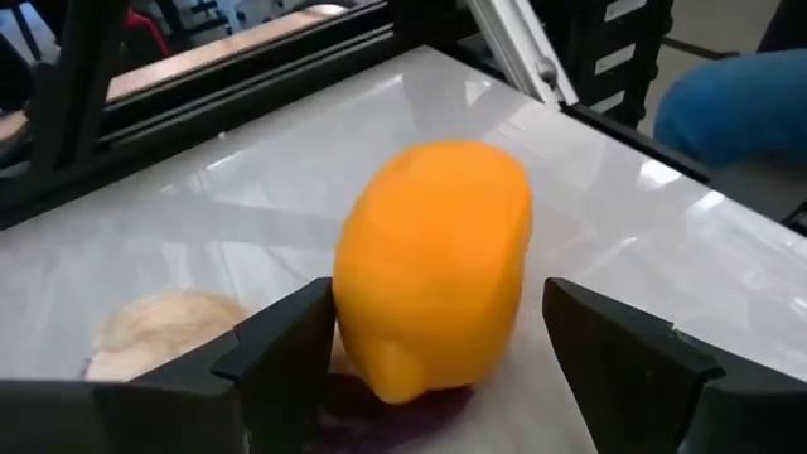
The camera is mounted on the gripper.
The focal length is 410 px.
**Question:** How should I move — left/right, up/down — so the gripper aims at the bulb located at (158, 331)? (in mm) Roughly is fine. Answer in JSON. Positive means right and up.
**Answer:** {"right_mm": -74, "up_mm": -4}

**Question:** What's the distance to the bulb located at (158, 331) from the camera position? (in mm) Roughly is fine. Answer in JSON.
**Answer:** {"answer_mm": 104}

